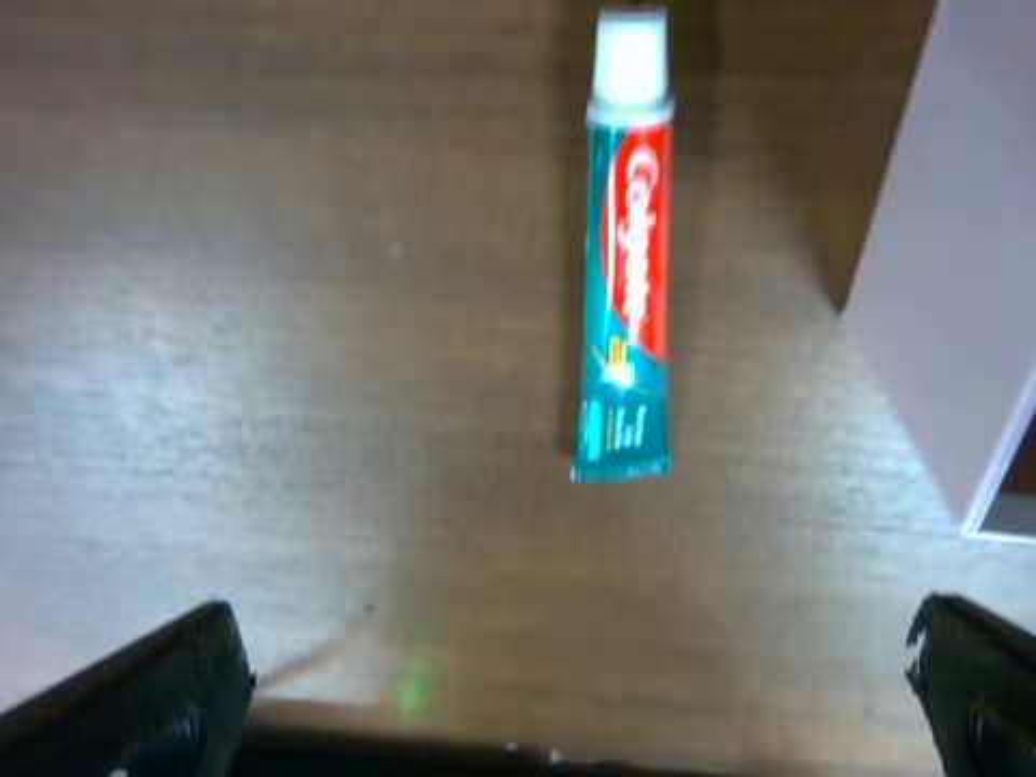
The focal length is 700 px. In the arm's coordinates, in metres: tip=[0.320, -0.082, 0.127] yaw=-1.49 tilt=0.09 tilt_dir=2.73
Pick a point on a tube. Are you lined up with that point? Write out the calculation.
Tube: pixel (624, 270)
Spot straight below the gripper: (606, 293)
Error right in the image ≈ 0.005 m
Error up in the image ≈ 0.008 m
Image right, in the arm's axes = (cos(yaw), sin(yaw)) = (cos(-1.49), sin(-1.49)) = (0.081, -0.997)
Image up, in the arm's axes = (-sin(yaw), cos(yaw)) = (0.997, 0.081)
Move = error right × image right + error up × image up = 0.005 × (0.081, -0.997) + 0.008 × (0.997, 0.081) = (0.008, -0.004) m
Target = tip + move = (0.320, -0.082) + (0.008, -0.004) = (0.328, -0.086) m
Distance to move = √(0.008² + (-0.004)²) = 0.009 m
Lined up (within 0.02 m)? 0.009 < 0.02, so yes
